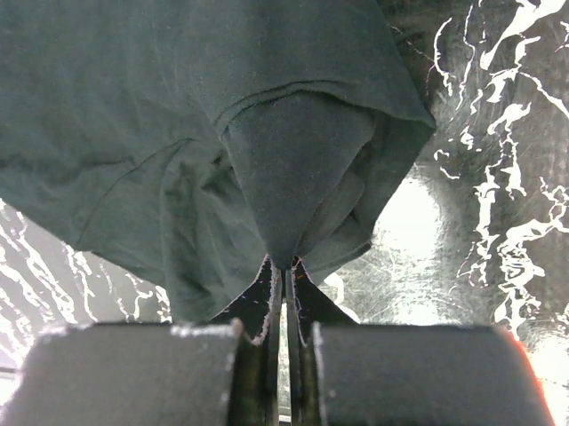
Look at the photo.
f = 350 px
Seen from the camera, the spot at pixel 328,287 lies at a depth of 11.4 inches.
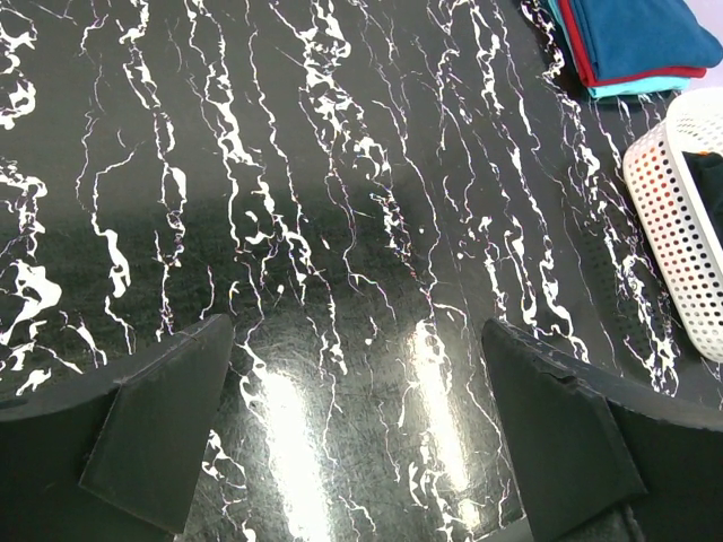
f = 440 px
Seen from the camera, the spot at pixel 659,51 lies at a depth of 23.0 inches.
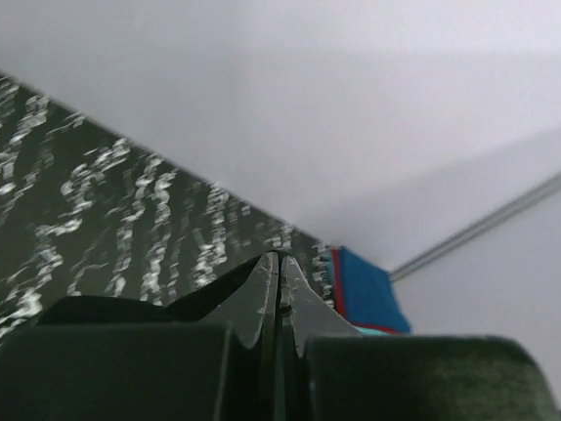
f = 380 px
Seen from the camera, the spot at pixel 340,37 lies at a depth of 26.2 inches.
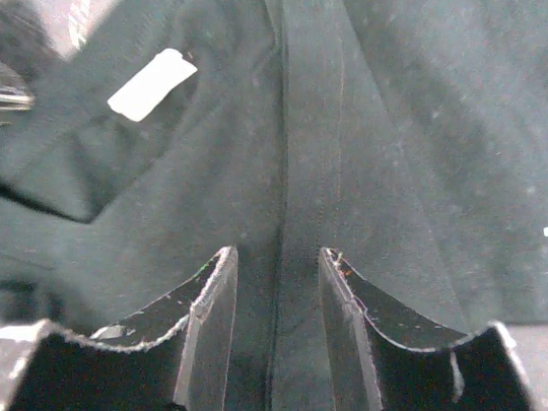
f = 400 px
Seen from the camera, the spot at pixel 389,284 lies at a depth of 6.2 inches.
